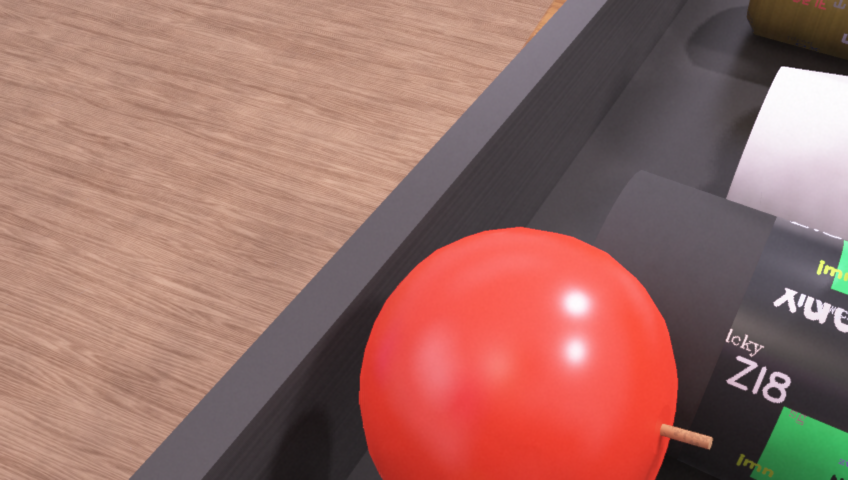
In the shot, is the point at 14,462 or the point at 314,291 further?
the point at 14,462

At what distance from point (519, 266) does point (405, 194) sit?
0.241 ft

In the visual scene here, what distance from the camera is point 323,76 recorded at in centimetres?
168.3

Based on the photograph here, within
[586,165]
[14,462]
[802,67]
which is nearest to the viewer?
[586,165]

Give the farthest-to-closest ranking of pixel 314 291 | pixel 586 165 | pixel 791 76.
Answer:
pixel 586 165 → pixel 791 76 → pixel 314 291

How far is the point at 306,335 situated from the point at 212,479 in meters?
0.04

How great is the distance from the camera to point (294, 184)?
4.770ft

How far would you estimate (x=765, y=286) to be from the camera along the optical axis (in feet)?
0.72

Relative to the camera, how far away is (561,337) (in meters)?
0.17

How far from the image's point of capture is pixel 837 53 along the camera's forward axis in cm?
41.4

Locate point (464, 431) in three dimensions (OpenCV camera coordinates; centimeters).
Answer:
(0.8, 3.7, 16.7)

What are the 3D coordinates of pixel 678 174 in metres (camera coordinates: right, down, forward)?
(0.107, -0.028, 0.364)

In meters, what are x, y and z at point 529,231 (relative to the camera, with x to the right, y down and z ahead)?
(0.024, -0.002, 0.195)

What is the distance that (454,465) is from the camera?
0.17m

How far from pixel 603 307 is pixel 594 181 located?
0.19 meters

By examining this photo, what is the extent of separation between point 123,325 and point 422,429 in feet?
3.76

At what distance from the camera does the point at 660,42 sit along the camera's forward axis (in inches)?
17.25

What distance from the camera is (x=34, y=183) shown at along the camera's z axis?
144.8 cm

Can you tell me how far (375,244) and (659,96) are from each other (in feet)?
0.73

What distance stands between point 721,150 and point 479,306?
0.790 feet

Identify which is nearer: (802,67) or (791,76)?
(791,76)

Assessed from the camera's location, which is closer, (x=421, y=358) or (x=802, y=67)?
(x=421, y=358)

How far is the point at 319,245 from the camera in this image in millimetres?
1351
